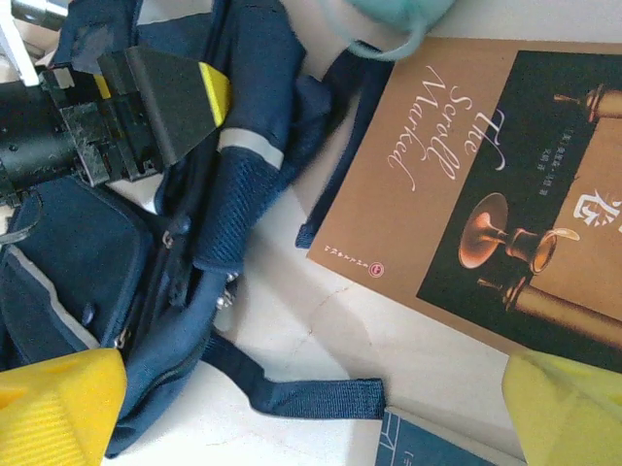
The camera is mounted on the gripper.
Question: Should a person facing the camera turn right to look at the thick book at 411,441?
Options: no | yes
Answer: no

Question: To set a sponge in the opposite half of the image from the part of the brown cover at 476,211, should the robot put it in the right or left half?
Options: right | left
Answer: left

